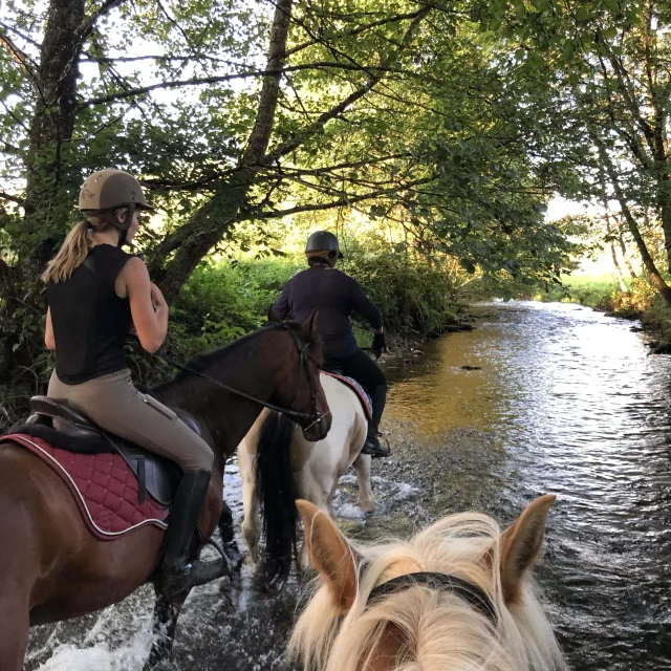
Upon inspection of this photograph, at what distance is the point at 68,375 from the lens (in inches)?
97.7

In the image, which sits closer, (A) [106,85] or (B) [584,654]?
(B) [584,654]

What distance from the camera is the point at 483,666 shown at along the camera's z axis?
0.88 metres

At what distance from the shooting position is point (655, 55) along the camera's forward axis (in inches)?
527

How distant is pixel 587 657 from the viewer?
130 inches

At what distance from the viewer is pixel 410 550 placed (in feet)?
4.14

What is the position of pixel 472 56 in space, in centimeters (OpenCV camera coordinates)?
(208, -425, 781)

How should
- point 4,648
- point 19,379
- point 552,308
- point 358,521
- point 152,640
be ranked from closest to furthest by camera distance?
point 4,648 < point 152,640 < point 358,521 < point 19,379 < point 552,308

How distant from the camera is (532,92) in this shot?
20.8 ft

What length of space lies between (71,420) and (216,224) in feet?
11.5

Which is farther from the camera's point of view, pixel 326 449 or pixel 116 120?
pixel 116 120

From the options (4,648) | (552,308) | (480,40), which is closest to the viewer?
(4,648)

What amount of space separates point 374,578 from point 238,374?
7.77 feet

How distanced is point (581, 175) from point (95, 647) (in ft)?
24.6

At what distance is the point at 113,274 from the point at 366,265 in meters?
14.7

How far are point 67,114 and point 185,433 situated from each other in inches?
188

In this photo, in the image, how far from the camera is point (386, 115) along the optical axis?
810 cm

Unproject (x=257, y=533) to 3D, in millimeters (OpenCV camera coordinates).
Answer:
(-645, 1631, 4242)

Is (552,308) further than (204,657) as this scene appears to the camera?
Yes

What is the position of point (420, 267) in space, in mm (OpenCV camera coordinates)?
(2993, -2368, 18000)

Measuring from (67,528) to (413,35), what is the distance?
26.7ft

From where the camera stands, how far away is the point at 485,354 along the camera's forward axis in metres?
15.5

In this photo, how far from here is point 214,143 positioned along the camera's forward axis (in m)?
5.66
